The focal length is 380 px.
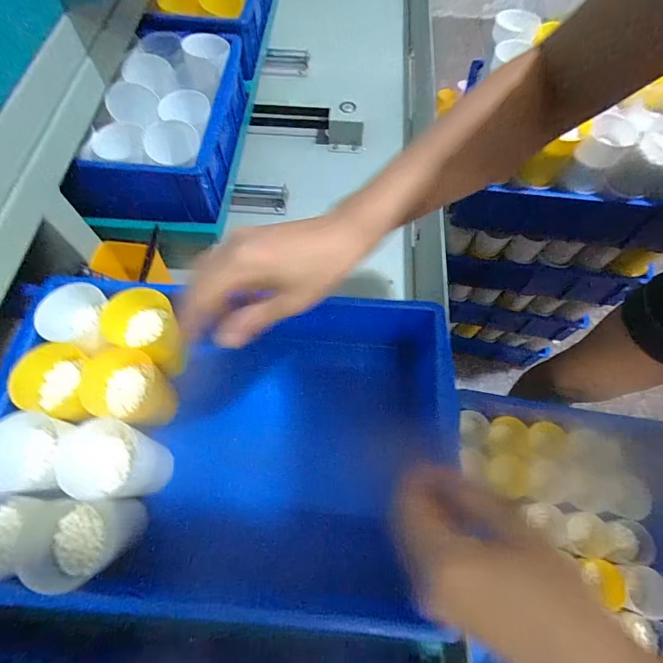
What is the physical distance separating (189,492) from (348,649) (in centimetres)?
20.8

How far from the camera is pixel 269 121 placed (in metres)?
0.688

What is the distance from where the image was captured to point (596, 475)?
2.045 feet

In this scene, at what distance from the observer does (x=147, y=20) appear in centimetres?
56.7

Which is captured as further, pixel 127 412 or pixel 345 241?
pixel 127 412

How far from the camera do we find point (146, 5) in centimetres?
56.6

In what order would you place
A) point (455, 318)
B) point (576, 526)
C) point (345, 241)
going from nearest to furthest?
point (345, 241) < point (576, 526) < point (455, 318)

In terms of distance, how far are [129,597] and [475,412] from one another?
550 mm

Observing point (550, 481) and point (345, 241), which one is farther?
point (550, 481)

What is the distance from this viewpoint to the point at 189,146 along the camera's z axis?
46.6 centimetres

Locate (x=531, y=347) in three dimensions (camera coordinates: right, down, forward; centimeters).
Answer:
(53.1, 4.2, 101.8)

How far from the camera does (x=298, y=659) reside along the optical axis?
0.940 ft

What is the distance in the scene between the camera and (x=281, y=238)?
0.257 meters

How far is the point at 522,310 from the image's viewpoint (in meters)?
0.879

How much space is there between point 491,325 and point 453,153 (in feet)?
2.485

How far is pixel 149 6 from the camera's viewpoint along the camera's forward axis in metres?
0.566

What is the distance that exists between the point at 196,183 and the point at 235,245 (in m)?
0.278

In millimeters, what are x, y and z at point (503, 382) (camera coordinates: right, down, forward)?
(497, 149, 1112)

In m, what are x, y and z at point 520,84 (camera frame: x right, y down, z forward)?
(0.140, -0.182, 0.284)

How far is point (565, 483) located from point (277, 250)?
0.634 meters

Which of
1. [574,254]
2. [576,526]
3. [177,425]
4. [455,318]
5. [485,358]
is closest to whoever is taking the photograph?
[177,425]

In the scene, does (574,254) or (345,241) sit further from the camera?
(574,254)

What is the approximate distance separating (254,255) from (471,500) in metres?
0.196
